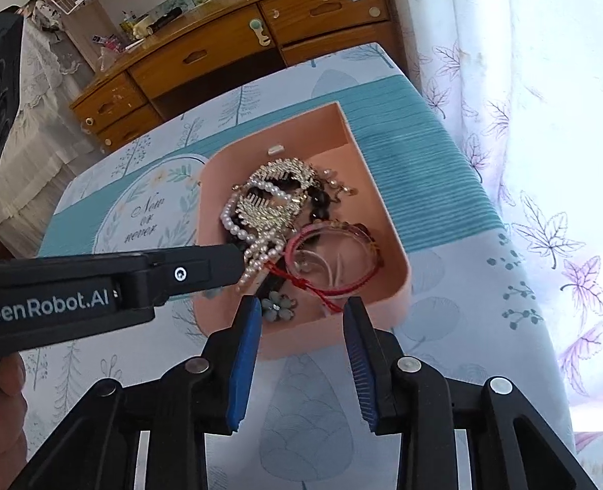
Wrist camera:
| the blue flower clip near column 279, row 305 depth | 204 millimetres |
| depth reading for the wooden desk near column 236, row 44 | 767 millimetres |
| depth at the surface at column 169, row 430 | 56 millimetres |
